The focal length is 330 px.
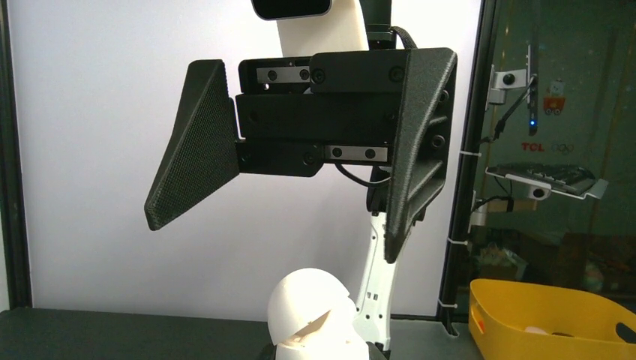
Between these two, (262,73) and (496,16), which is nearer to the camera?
(262,73)

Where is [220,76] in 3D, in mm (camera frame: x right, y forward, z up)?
(-53, 173, 57)

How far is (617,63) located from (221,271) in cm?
316.6

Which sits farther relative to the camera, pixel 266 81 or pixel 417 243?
pixel 417 243

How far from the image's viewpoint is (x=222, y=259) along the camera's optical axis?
2.544ft

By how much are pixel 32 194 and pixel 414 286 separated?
3.025 ft

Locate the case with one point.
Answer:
(315,311)

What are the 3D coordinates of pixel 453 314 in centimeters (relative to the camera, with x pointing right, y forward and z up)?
(32.2, 78.8, -32.1)

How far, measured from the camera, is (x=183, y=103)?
161mm

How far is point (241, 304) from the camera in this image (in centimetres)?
79.4

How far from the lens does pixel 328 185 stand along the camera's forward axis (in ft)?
2.47

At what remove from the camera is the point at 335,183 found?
75.2 centimetres

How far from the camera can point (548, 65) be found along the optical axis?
2428mm

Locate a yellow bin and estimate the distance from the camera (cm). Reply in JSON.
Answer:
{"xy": [547, 319], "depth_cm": 75.3}

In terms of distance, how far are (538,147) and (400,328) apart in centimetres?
243.0

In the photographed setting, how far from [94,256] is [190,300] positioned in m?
0.25

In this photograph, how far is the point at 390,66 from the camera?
157 millimetres

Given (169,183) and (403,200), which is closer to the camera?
(403,200)

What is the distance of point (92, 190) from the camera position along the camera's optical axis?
2.440 ft
